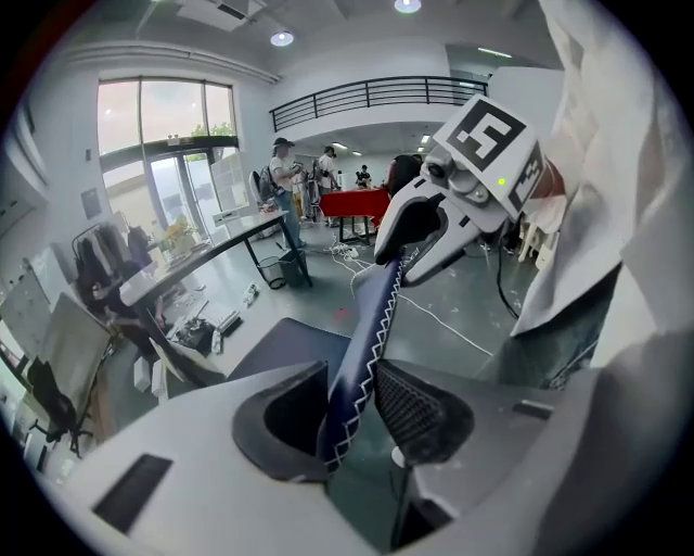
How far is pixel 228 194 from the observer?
2.986 metres

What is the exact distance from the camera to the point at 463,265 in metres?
1.692

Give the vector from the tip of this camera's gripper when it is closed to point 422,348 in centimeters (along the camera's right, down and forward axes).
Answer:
(46.7, 40.0, 85.4)

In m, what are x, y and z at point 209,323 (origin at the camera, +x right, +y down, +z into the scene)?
(-1.197, 0.384, 1.126)

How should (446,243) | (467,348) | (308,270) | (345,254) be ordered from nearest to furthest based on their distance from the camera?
(446,243)
(467,348)
(308,270)
(345,254)

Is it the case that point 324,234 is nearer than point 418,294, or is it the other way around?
point 418,294

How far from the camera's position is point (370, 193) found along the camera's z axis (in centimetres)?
183.2

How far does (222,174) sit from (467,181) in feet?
14.661

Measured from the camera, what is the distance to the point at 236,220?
1205mm

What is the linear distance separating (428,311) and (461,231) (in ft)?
4.073

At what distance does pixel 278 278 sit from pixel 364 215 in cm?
128.8

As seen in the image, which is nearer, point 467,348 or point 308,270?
point 467,348

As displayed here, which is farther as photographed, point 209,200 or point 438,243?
point 209,200

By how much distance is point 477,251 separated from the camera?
76.56 inches

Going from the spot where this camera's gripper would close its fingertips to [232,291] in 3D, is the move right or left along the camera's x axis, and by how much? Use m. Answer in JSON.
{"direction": "left", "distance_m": 1.388}

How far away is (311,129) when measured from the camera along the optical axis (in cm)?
371.8

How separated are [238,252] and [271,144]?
4034mm

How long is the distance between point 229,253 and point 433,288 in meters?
3.539

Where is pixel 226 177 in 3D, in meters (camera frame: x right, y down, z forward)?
(-2.700, -2.217, 2.740)

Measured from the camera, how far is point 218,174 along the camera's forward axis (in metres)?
2.709

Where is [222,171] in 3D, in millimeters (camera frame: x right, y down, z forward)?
(-2766, -2355, 2656)

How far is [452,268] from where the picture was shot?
165.7 cm

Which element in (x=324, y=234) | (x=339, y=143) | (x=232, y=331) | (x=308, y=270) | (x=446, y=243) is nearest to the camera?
(x=446, y=243)

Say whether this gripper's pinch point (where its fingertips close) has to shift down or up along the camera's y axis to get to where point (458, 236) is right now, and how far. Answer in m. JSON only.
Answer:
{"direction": "up", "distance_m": 0.092}

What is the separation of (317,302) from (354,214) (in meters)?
1.267

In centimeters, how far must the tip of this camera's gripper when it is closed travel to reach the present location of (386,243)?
12.9

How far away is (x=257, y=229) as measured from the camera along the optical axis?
2.980ft
